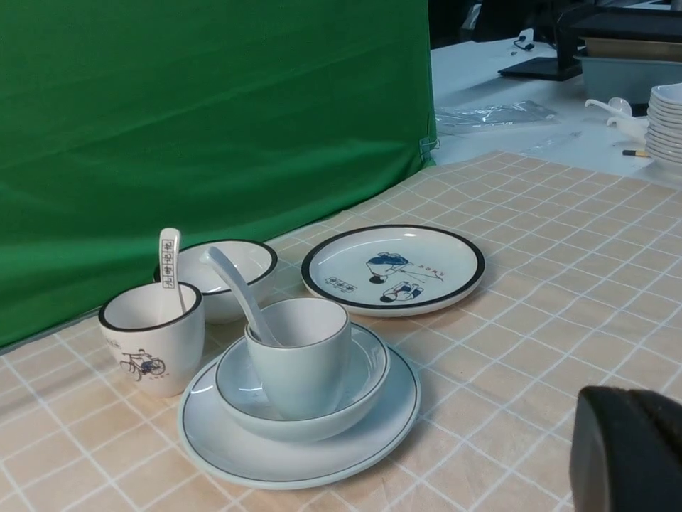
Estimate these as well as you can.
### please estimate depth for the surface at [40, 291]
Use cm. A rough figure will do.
63 centimeters

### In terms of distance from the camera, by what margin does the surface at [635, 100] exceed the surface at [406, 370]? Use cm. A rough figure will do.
71 centimeters

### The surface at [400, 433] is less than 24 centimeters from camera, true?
no

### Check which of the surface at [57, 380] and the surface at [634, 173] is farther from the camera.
the surface at [634, 173]

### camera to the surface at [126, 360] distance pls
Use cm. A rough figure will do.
49 centimeters

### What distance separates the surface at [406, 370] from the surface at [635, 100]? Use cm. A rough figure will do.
96 centimeters

